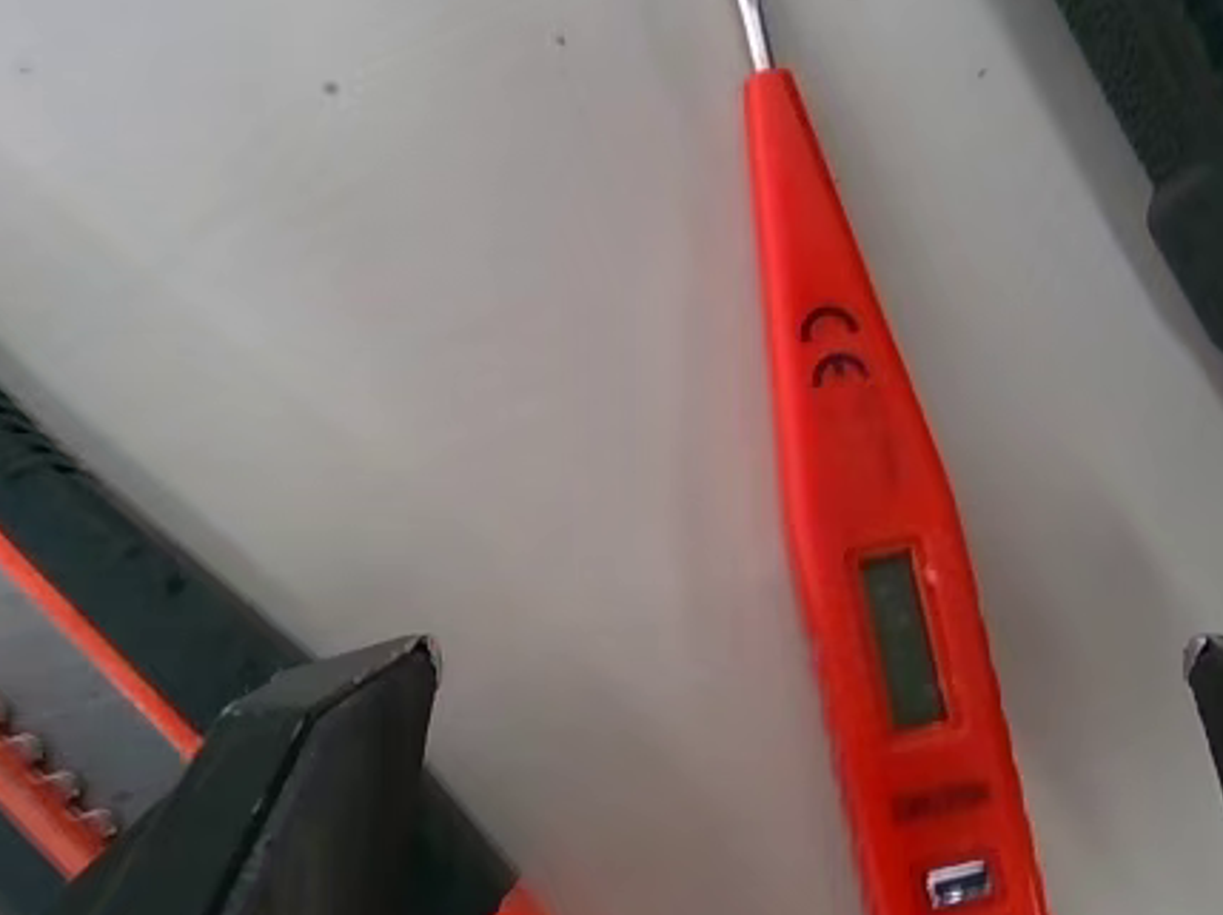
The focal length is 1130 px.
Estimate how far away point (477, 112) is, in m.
0.12
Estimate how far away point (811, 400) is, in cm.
11.2
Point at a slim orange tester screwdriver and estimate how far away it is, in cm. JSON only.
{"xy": [896, 600], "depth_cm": 11.0}
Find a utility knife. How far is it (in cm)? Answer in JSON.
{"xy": [84, 716], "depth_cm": 10.6}
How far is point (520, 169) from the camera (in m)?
0.12
